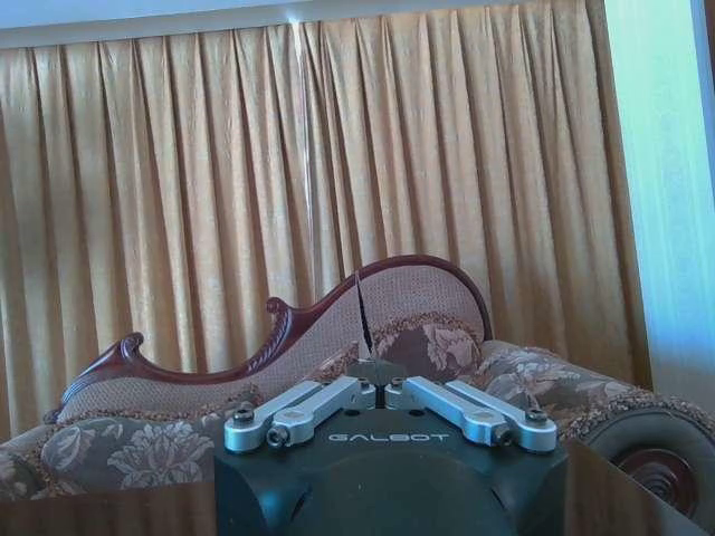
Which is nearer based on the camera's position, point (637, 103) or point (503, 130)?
point (637, 103)

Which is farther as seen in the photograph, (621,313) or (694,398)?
(621,313)

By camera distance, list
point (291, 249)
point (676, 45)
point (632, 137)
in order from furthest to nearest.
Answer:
point (291, 249), point (632, 137), point (676, 45)

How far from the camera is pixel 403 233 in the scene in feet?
7.378

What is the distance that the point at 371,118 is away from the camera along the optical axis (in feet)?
7.412

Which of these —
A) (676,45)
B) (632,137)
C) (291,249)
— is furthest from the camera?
(291,249)

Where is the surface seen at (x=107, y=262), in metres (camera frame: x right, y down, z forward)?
(-1.234, -0.041, 2.187)

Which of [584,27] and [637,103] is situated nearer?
[637,103]

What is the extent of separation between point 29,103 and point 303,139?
1.388m

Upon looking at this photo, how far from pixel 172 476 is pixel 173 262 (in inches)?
45.18

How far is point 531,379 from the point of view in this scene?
111.6 centimetres

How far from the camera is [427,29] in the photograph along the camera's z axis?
2273 millimetres

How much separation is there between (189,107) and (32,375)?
1554 millimetres

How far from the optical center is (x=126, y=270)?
2.201 meters

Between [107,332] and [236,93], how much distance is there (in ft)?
4.499

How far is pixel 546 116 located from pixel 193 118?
1825mm

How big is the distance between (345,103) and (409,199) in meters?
0.595

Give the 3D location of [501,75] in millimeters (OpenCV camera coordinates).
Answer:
(778, -1028, 2274)

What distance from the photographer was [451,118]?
226.3 centimetres

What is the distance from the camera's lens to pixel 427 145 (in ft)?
7.429

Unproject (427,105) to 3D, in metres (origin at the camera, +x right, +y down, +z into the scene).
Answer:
(0.389, -0.864, 2.267)

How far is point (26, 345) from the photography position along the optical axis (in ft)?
7.060

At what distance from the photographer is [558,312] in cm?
220.5
